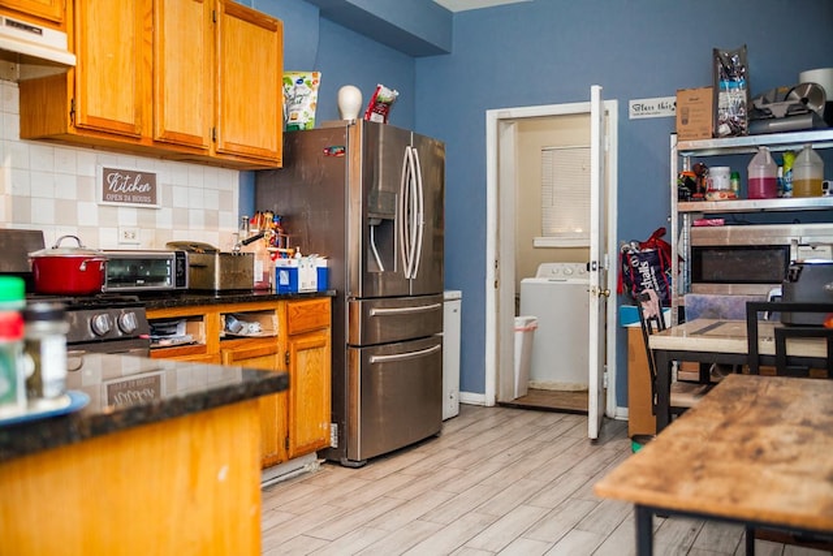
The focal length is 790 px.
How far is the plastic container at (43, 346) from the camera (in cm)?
102.6
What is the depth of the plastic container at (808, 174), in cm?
424.6
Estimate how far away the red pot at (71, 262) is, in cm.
281.1
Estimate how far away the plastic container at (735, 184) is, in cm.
458.6
